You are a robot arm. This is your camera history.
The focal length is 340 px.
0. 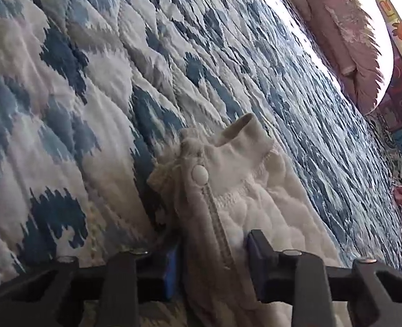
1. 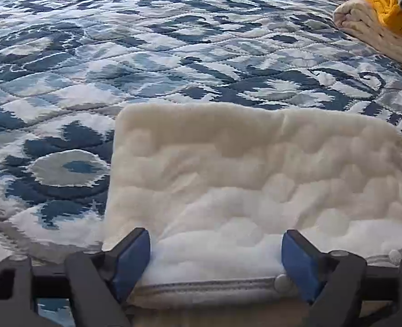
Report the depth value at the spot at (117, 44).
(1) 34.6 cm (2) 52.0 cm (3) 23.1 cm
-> 1
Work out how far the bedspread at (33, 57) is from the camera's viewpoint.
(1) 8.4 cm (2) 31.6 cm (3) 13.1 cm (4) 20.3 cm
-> 2
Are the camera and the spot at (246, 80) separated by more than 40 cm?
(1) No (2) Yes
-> 1
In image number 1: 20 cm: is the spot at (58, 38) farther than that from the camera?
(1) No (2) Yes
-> 2
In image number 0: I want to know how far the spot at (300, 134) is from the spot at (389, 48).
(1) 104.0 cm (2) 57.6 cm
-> 1
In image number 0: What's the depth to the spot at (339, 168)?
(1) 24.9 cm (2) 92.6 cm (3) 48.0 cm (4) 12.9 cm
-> 3
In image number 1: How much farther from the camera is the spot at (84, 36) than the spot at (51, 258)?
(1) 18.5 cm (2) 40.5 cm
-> 1
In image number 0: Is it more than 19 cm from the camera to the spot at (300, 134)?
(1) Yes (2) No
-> 1
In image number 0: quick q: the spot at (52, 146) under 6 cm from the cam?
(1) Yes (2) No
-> 2
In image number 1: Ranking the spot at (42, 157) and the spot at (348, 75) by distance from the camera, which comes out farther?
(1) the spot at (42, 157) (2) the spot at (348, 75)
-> 2
